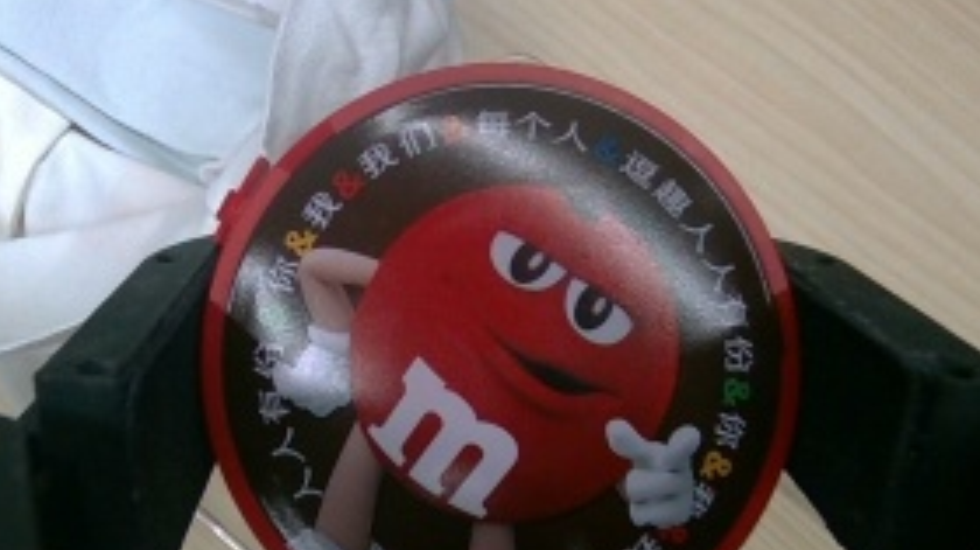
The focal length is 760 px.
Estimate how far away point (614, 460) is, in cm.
7.1
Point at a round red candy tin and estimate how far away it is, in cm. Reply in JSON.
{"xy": [498, 327], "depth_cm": 7.2}
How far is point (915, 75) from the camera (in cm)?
30.2
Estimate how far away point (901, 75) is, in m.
0.302
